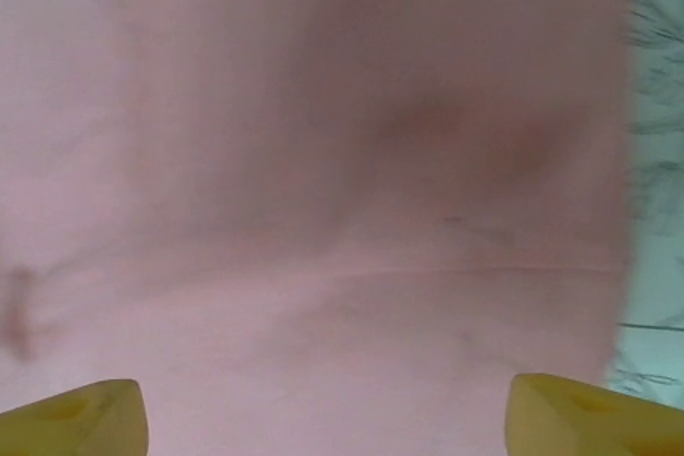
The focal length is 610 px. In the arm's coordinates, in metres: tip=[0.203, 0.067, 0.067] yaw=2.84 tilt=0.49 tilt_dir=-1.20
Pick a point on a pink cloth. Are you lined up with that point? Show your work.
Pink cloth: pixel (218, 101)
Where the gripper would land: (397, 306)
Offset right in the image ≈ -0.045 m
Offset up in the image ≈ 0.051 m
Image right, in the arm's axes = (cos(yaw), sin(yaw)) = (cos(2.84), sin(2.84)) = (-0.955, 0.297)
Image up, in the arm's axes = (-sin(yaw), cos(yaw)) = (-0.297, -0.955)
Move = offset right × image right + offset up × image up = -0.045 × (-0.955, 0.297) + 0.051 × (-0.297, -0.955) = (0.028, -0.062) m
Goal = tip + move = (0.203, 0.067) + (0.028, -0.062) = (0.231, 0.005) m
Length of the move = √(0.028² + (-0.062)²) = 0.068 m
Lined up (within 0.02 m)? 0.068 ≥ 0.02, so no
